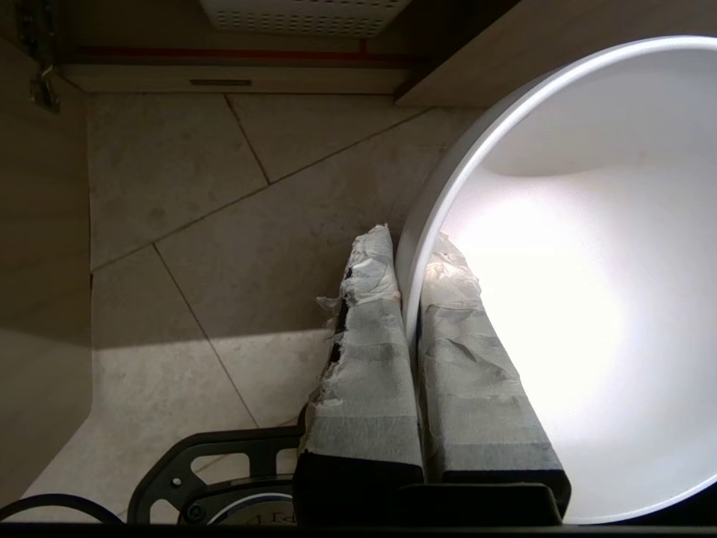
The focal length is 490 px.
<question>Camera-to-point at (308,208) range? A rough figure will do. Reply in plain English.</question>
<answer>Approximately 28 inches.</answer>
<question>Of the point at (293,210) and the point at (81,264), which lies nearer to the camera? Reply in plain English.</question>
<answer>The point at (81,264) is closer to the camera.</answer>
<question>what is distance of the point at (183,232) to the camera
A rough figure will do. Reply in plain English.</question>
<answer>Depth: 27 inches.</answer>
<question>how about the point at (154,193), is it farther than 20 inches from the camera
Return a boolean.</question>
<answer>true</answer>
